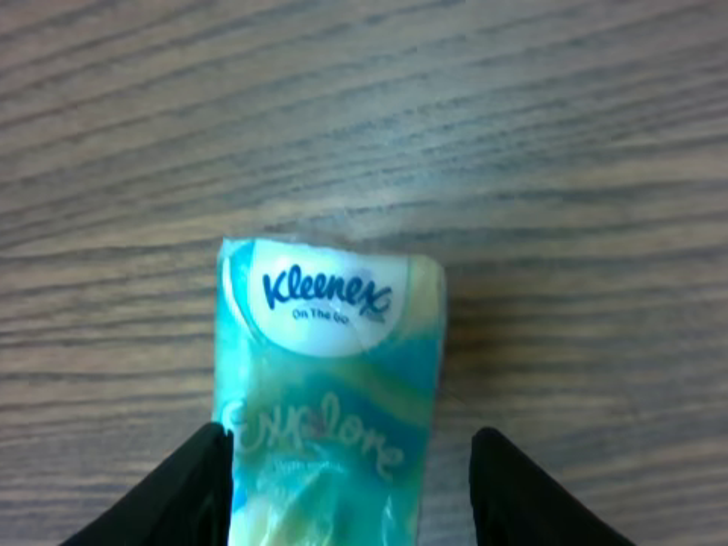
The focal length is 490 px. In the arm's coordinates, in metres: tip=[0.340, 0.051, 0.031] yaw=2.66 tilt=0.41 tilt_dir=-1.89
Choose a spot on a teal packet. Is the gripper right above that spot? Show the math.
Teal packet: at (329, 313)
Spot straight below the gripper: (363, 449)
Error right in the image: about -0.007 m
Error up in the image: about 0.026 m
Image right, in the arm's axes = (cos(yaw), sin(yaw)) = (cos(2.66), sin(2.66)) = (-0.886, 0.463)
Image up, in the arm's axes = (-sin(yaw), cos(yaw)) = (-0.463, -0.886)
Move = error right * image right + error up * image up = -0.007 * (-0.886, 0.463) + 0.026 * (-0.463, -0.886) = (-0.006, -0.026) m
New position = tip + move = (0.340, 0.051) + (-0.006, -0.026) = (0.334, 0.025) m
Length of the move = sqrt((-0.006)^2 + (-0.026)^2) = 0.027 m
Lined up (within 0.02 m)? 0.027 >= 0.02, so no
